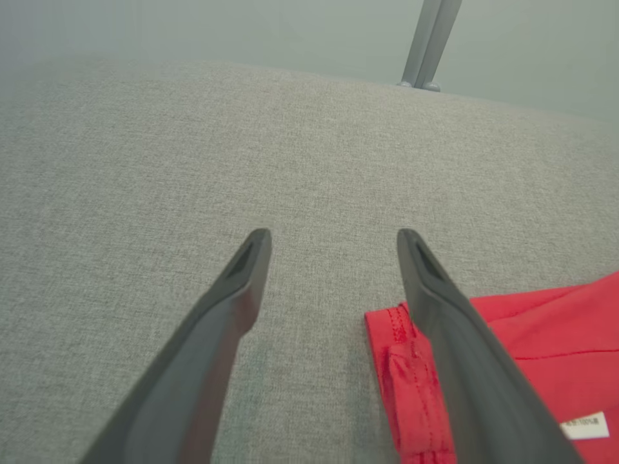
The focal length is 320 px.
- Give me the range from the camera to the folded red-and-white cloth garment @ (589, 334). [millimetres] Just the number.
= 157
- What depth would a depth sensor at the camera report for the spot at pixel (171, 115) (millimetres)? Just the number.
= 279
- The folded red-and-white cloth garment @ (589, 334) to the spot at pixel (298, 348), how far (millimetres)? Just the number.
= 154
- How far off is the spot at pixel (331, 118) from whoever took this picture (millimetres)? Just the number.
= 290
